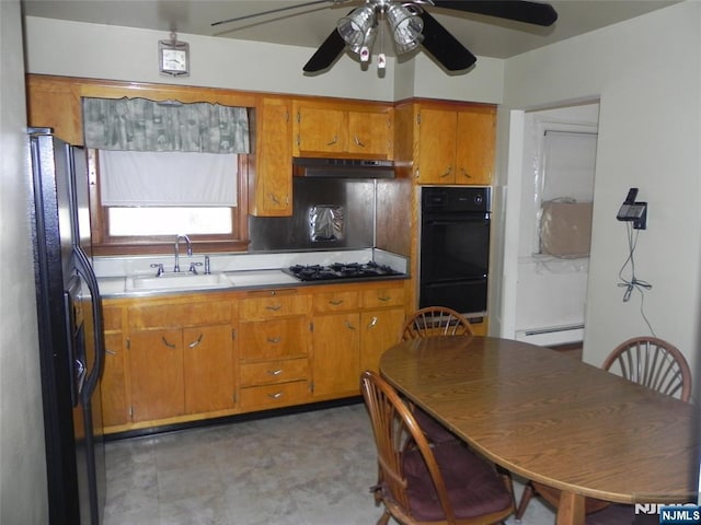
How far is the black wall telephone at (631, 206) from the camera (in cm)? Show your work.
Opposite edges: (634, 187), (634, 229)
Real size across the view ≈ 22.3 cm
Size in the image = 229 − 187 = 42 px
Focal length ≈ 530 px
Depth = focal length × real size / size in the image = 530 × 22.3 / 42 = 281.4 cm
